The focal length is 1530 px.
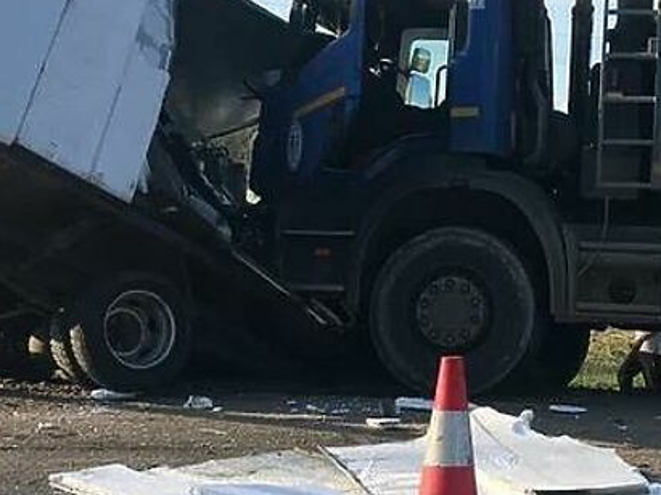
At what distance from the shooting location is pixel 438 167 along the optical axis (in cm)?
975

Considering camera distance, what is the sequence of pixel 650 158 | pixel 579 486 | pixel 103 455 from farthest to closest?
pixel 650 158
pixel 103 455
pixel 579 486

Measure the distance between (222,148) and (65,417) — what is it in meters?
2.40

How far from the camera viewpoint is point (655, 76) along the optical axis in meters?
9.24

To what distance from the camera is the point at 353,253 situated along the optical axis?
390 inches

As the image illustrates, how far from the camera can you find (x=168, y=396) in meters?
9.97

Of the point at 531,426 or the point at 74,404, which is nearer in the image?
the point at 531,426

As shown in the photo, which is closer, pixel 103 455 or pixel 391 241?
pixel 103 455

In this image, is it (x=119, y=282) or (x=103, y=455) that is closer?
(x=103, y=455)

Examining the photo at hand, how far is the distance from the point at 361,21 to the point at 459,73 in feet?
2.32

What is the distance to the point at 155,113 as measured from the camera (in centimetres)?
921

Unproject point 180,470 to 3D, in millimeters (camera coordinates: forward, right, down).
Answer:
(6818, -639, 971)

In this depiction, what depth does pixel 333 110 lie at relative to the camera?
389 inches

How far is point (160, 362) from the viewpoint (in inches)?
389

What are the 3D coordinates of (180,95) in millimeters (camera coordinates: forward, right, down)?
(10551, -988, -1024)

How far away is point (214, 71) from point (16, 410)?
268 cm

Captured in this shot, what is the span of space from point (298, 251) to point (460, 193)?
1.13 m

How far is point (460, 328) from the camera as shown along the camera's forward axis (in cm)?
977

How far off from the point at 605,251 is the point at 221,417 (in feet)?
8.45

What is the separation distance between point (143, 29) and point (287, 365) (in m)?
2.86

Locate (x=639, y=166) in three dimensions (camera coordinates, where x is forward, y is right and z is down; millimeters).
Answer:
(9364, 1916, -507)

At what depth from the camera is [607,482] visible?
5.92 m

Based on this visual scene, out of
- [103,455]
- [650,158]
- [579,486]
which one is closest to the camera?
[579,486]
